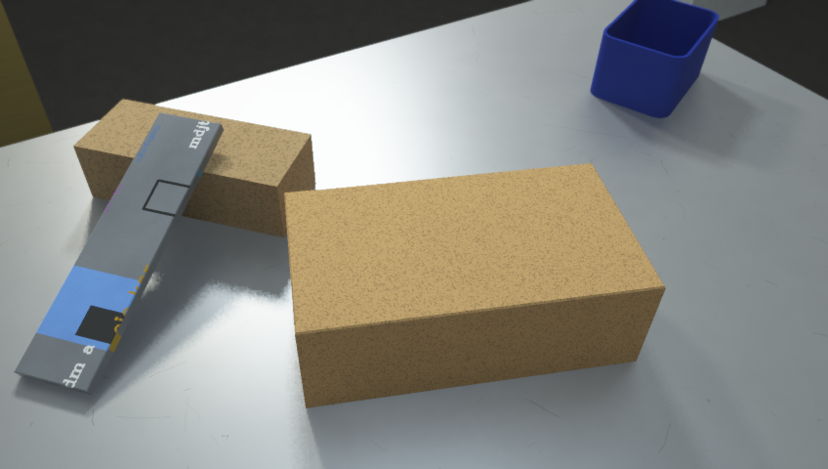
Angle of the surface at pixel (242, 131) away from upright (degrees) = 90
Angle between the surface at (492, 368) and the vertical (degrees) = 0
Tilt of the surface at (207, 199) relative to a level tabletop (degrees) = 90
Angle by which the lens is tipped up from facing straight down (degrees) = 47
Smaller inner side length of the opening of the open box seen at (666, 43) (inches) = 2.4
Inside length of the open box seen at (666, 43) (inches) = 3.4
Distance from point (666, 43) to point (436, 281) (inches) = 14.9
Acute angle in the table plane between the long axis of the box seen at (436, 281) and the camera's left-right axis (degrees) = 10
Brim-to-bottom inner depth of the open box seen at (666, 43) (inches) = 1.9
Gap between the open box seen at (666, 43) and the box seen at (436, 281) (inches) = 6.2
